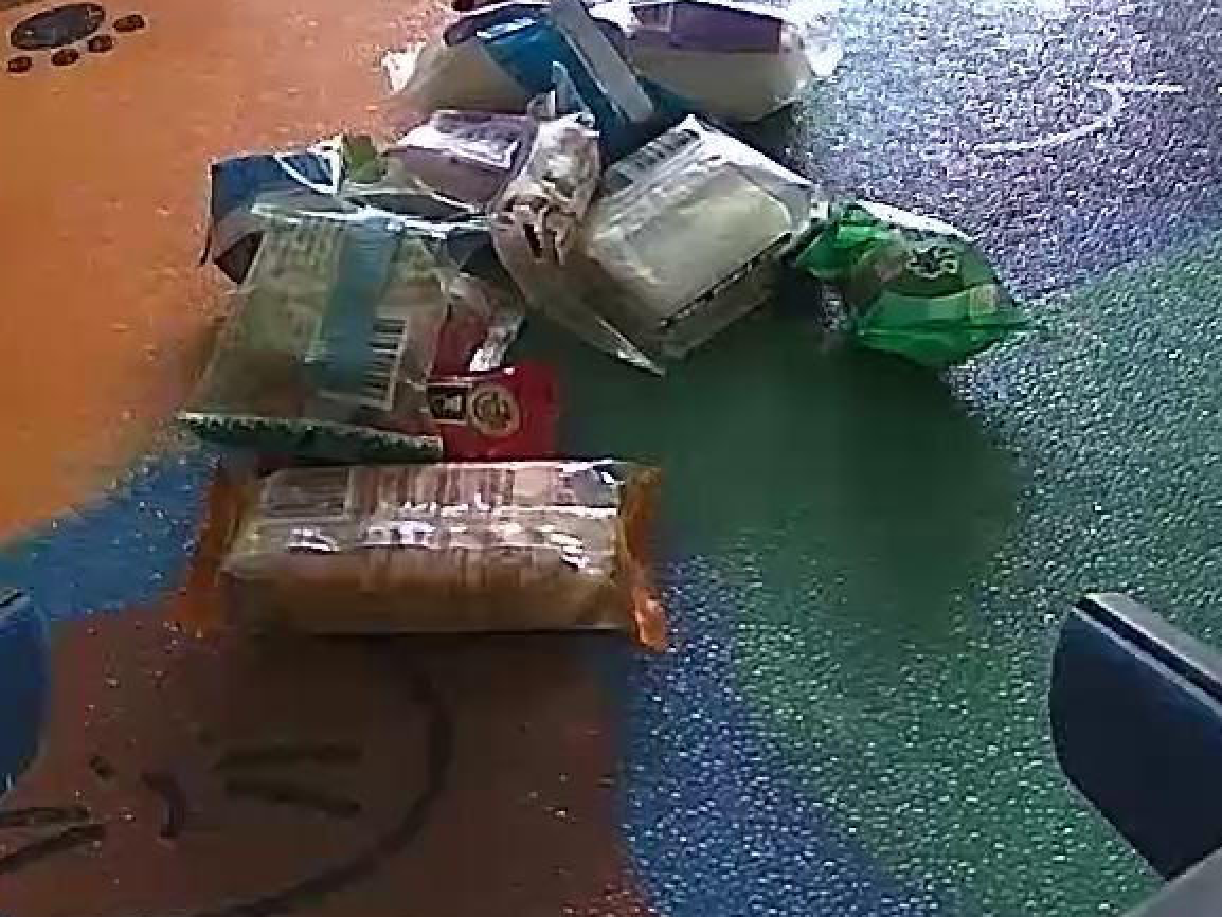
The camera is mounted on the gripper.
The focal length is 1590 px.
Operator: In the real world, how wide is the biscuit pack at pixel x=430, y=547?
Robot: It measures about 3.7 cm.
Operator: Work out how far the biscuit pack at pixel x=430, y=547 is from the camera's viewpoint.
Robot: Approximately 32.7 cm.
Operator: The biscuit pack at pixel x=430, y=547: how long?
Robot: About 10.1 cm, I think.
